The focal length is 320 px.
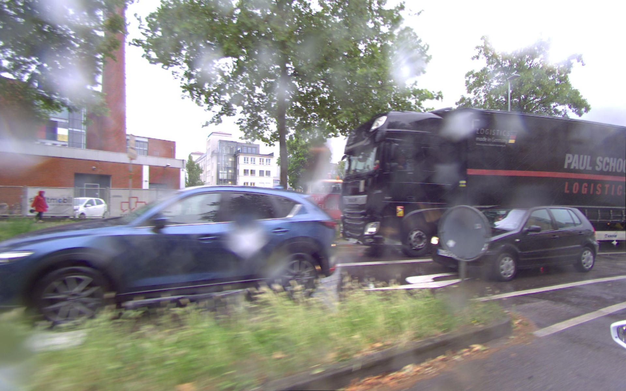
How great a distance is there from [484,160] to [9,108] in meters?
21.6

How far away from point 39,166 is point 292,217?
90.9 feet

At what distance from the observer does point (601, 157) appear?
34.3ft

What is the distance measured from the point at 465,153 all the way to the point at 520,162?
180 centimetres

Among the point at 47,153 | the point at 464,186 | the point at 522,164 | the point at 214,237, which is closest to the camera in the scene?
the point at 214,237

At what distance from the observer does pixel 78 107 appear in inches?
633

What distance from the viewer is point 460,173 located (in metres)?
9.13

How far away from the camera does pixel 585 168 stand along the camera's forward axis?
1042 centimetres

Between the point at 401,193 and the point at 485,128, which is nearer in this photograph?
the point at 401,193

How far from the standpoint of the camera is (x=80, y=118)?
52.9 feet

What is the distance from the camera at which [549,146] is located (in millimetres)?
9861

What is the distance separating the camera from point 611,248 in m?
10.4

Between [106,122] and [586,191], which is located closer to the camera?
[586,191]

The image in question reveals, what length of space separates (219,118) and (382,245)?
938 cm

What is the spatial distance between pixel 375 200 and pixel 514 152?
4513mm

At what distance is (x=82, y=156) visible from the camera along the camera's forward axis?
2563cm

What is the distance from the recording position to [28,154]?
2316cm

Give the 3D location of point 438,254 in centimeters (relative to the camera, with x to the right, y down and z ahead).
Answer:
(255, 114, 666)

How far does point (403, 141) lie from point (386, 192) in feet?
5.37

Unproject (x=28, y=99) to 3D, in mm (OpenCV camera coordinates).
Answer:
(-13669, -4496, 15280)

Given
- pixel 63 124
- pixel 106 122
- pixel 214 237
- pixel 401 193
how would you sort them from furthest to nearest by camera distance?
pixel 106 122
pixel 63 124
pixel 401 193
pixel 214 237

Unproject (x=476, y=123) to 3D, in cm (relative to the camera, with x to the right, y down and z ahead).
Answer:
(459, -205, 913)

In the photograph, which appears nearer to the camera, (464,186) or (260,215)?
(260,215)
